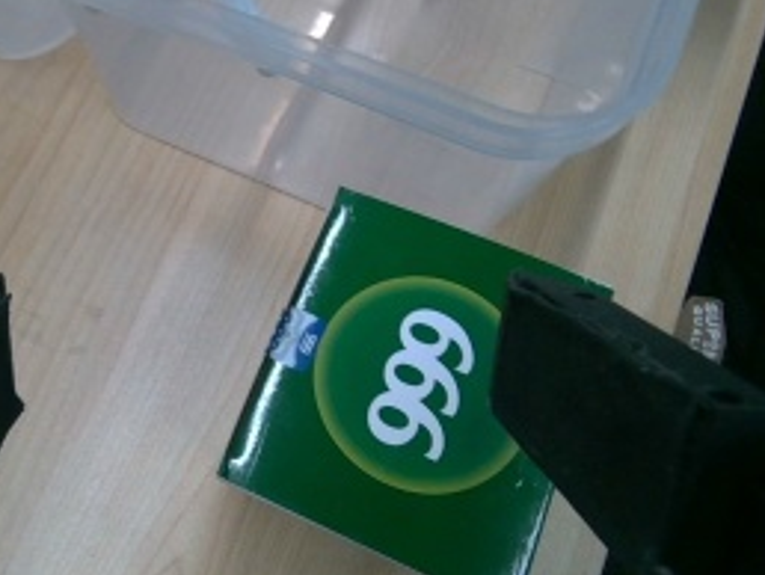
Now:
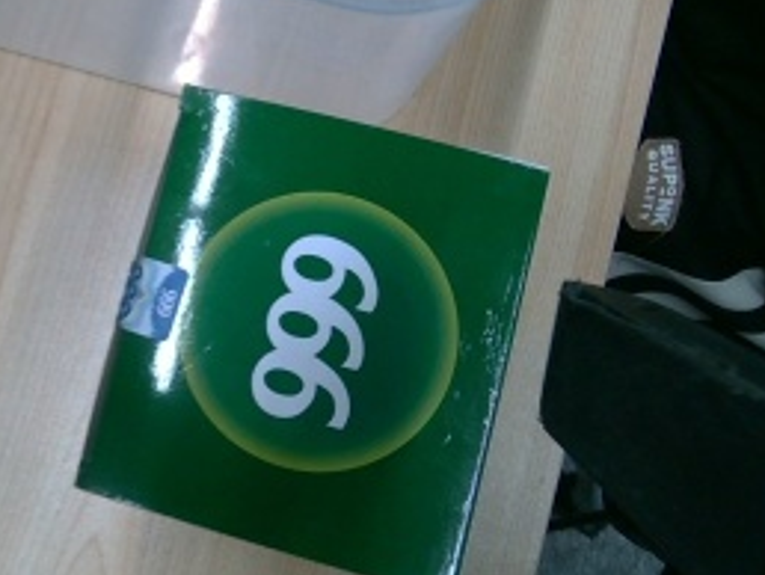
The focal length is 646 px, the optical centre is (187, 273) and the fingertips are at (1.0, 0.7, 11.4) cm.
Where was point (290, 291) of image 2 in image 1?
[405, 348]
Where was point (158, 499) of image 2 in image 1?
[283, 495]
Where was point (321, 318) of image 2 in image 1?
[427, 372]
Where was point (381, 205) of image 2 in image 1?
[480, 295]
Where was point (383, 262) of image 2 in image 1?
[479, 337]
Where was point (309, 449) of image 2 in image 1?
[408, 472]
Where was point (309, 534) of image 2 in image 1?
[401, 542]
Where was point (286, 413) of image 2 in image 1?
[392, 441]
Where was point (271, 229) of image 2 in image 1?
[394, 300]
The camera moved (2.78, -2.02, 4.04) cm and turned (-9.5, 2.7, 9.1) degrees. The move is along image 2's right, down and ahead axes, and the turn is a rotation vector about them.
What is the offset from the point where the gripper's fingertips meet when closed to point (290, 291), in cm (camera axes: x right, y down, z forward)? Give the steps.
In image 1: (405, 348)
Lens distortion: small
With the camera's turn undone = (405, 348) rotated by (9.5, -2.7, -9.1) degrees = (372, 208)
Shift in y = 208 − 291 = -83 px
Pixels from centre = 208 − 273 = -65 px
Depth = (focal length × move down − pixels from centre × move ahead) ÷ shift = (646 × (-2.02) − (-65) × 4.04) ÷ (-83) = (-1304.92 − (-262.6)) ÷ (-83) = -1042.32 ÷ (-83) = 12.6 cm
Right of the camera = (x − centre x) × depth ÷ focal length = (290 − 187) × 12.6 ÷ 646 = 2.0 cm
Down from the camera = (y − centre y) × depth ÷ focal length = (291 − 273) × 12.6 ÷ 646 = 0.4 cm
Offset = (right, down, depth) − fingertips = (2.0, 0.4, 12.6) − (1.0, 0.7, 11.4) = (1.0, -0.3, 1.2) cm
Would the fingertips close on that exact spot? maybe
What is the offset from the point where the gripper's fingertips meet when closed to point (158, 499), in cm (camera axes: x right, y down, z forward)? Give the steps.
In image 1: (283, 495)
Lens distortion: small
With the camera's turn undone = (283, 495) rotated by (9.5, -2.7, -9.1) degrees = (273, 366)
Shift in y = 366 − 499 = -133 px
Pixels from centre = 366 − 273 = 93 px
Depth = (focal length × move down − pixels from centre × move ahead) ÷ shift = (646 × (-2.02) − 93 × 4.04) ÷ (-133) = (-1304.92 − 375.72) ÷ (-133) = -1680.64 ÷ (-133) = 12.6 cm
Right of the camera = (x − centre x) × depth ÷ focal length = (158 − 187) × 12.6 ÷ 646 = -0.6 cm
Down from the camera = (y − centre y) × depth ÷ focal length = (499 − 273) × 12.6 ÷ 646 = 4.4 cm
Offset = (right, down, depth) − fingertips = (-0.6, 4.4, 12.6) − (1.0, 0.7, 11.4) = (-1.6, 3.7, 1.2) cm
Would the fingertips close on that exact spot? no
